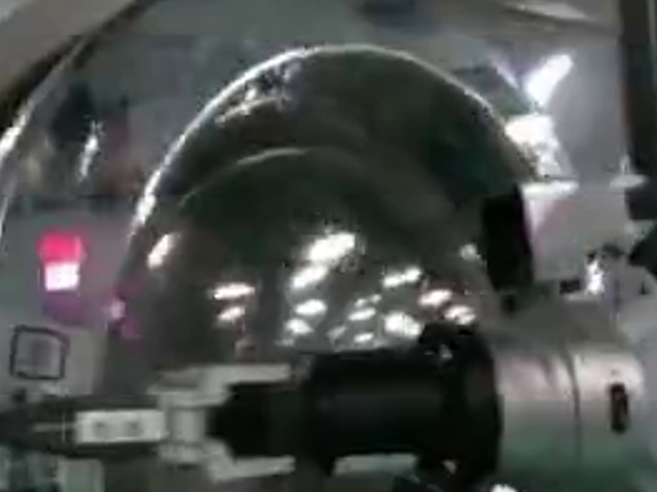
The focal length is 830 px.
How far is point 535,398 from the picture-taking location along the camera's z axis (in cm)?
31.5

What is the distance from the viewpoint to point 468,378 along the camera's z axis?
31.8cm

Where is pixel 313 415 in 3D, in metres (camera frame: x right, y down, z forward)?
(-0.006, 0.064, 0.308)

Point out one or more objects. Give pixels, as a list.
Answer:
- door (311, 211)

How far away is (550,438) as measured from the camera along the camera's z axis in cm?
31.4

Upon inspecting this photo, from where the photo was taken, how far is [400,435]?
12.34 inches

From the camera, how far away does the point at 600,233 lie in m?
0.35

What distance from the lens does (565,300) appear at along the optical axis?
13.80 inches

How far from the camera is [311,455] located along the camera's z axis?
0.31 m

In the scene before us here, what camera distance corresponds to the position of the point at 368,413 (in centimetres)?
31.1

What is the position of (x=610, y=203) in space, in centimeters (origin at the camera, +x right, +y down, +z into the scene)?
(11.1, -1.6, 35.6)
